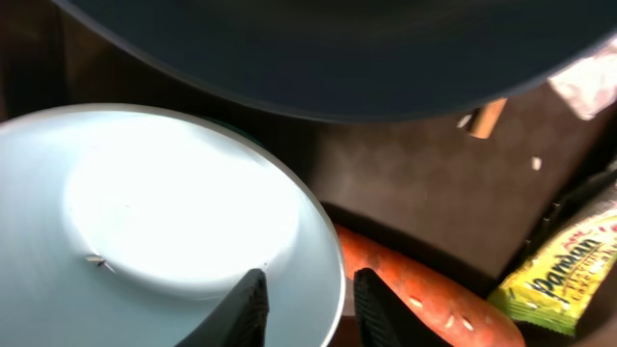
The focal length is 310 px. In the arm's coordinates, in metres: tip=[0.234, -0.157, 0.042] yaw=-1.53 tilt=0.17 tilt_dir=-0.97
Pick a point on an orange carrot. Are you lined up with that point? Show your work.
Orange carrot: at (461, 317)
Spot straight below the gripper: (296, 227)
Offset right in the image ≈ 0.076 m
Offset up in the image ≈ -0.048 m
Image right, in the arm's axes = (cos(yaw), sin(yaw)) = (cos(-1.53), sin(-1.53)) = (0.041, -0.999)
Image up, in the arm's axes = (-sin(yaw), cos(yaw)) = (0.999, 0.041)
Move = offset right × image right + offset up × image up = 0.076 × (0.041, -0.999) + (-0.048) × (0.999, 0.041) = (-0.045, -0.078) m
Goal = tip + move = (0.234, -0.157) + (-0.045, -0.078) = (0.189, -0.235) m
Distance to move = √((-0.045)² + (-0.078)²) = 0.090 m
Lined up (within 0.02 m)? 0.090 ≥ 0.02, so no
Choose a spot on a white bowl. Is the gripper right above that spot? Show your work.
White bowl: at (187, 173)
Spot straight below the gripper: (296, 227)
Offset right in the image ≈ -0.039 m
Offset up in the image ≈ 0.026 m
Image right, in the arm's axes = (cos(yaw), sin(yaw)) = (cos(-1.53), sin(-1.53)) = (0.041, -0.999)
Image up, in the arm's axes = (-sin(yaw), cos(yaw)) = (0.999, 0.041)
Move = offset right × image right + offset up × image up = -0.039 × (0.041, -0.999) + 0.026 × (0.999, 0.041) = (0.024, 0.040) m
Goal = tip + move = (0.234, -0.157) + (0.024, 0.040) = (0.258, -0.117) m
Distance to move = √(0.024² + 0.040²) = 0.047 m
Lined up (within 0.02 m)? 0.047 ≥ 0.02, so no
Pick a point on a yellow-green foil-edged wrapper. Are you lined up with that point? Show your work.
Yellow-green foil-edged wrapper: at (543, 295)
Spot straight below the gripper: (296, 227)
Offset right in the image ≈ 0.136 m
Offset up in the image ≈ -0.057 m
Image right, in the arm's axes = (cos(yaw), sin(yaw)) = (cos(-1.53), sin(-1.53)) = (0.041, -0.999)
Image up, in the arm's axes = (-sin(yaw), cos(yaw)) = (0.999, 0.041)
Move = offset right × image right + offset up × image up = 0.136 × (0.041, -0.999) + (-0.057) × (0.999, 0.041) = (-0.051, -0.138) m
Goal = tip + move = (0.234, -0.157) + (-0.051, -0.138) = (0.183, -0.295) m
Distance to move = √((-0.051)² + (-0.138)²) = 0.147 m
Lined up (within 0.02 m)? 0.147 ≥ 0.02, so no
